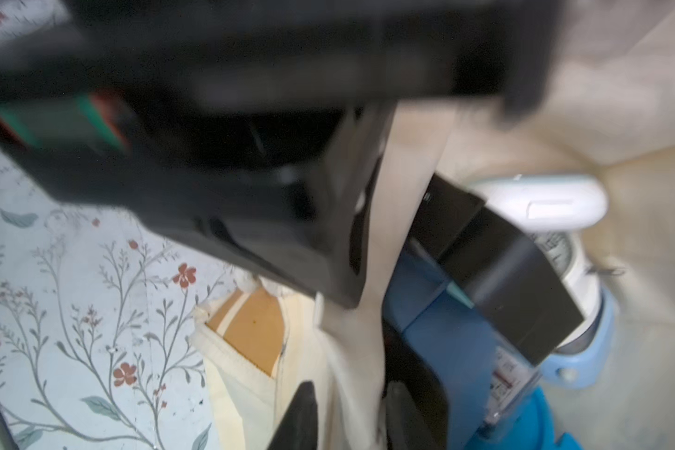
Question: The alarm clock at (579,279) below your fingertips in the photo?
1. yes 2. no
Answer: 2

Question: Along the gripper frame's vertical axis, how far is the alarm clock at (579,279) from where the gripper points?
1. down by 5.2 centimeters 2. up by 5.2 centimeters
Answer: 1

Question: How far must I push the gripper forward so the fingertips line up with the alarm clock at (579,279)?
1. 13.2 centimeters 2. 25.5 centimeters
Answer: 1

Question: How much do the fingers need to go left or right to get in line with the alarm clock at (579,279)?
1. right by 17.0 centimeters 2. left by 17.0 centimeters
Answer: 1

